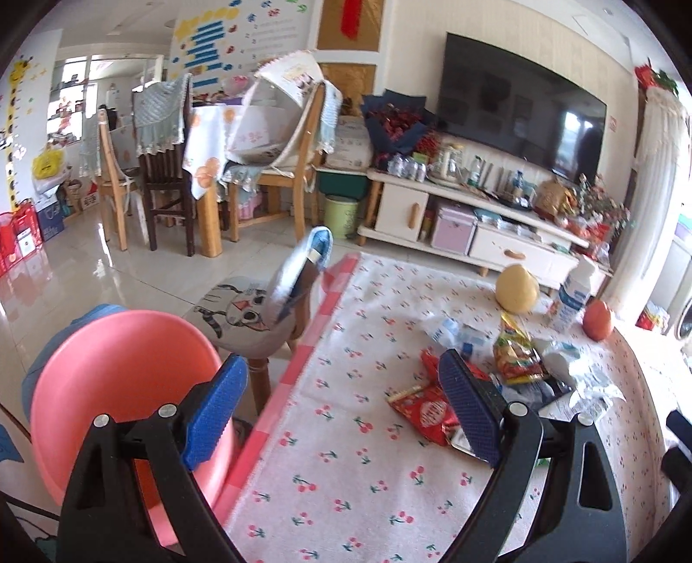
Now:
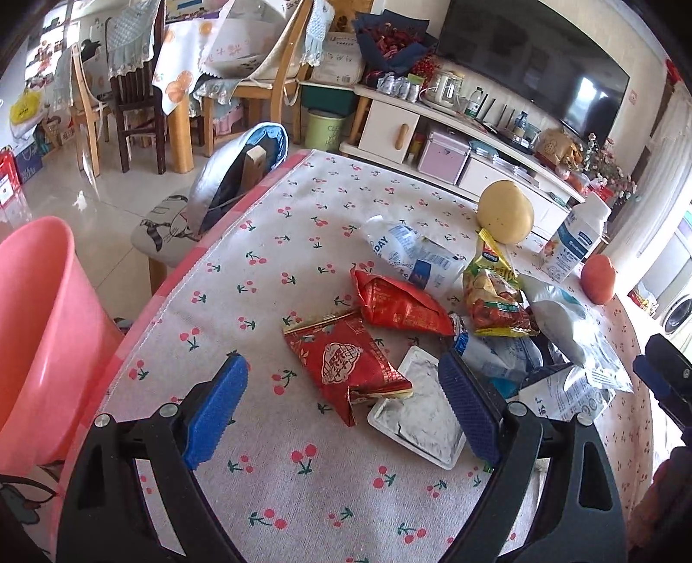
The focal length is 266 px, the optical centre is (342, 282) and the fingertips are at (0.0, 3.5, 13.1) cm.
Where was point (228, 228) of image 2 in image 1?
[323, 329]
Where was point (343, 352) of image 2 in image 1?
[435, 406]
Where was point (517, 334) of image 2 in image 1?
[533, 379]
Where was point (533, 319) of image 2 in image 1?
[543, 367]
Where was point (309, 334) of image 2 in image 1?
[408, 400]
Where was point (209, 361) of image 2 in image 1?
[343, 426]
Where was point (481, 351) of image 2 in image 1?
[511, 394]
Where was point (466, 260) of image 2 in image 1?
[493, 336]
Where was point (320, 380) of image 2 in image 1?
[421, 426]
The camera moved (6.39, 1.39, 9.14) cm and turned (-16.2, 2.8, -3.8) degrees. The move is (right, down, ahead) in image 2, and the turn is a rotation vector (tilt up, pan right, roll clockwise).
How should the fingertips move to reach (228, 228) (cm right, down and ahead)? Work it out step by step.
In image 1: (323, 329)
Lens distortion: too large to triangulate
Estimated depth ~ 21.8 cm
Right of the camera ~ -10.1 cm
Down from the camera ~ -4.9 cm
From the fingertips = (right, down, depth) - fingertips = (-10.1, -4.9, 21.8) - (0.0, 3.5, 13.1) = (-10.1, -8.4, 8.7) cm
Between the fingers? no
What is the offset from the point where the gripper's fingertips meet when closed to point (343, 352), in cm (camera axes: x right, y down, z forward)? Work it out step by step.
In image 1: (435, 406)
Lens distortion: too large to triangulate
Estimated depth ~ 13.7 cm
Right of the camera = (x - centre x) * depth / focal length = (343 - 342) * 13.7 / 266 = 0.1 cm
Down from the camera = (y - centre y) * depth / focal length = (352 - 282) * 13.7 / 266 = 3.6 cm
From the fingertips = (right, down, depth) - fingertips = (0.1, 3.6, 13.7) - (0.0, 3.5, 13.1) = (0.1, 0.1, 0.6) cm
Between the fingers? maybe
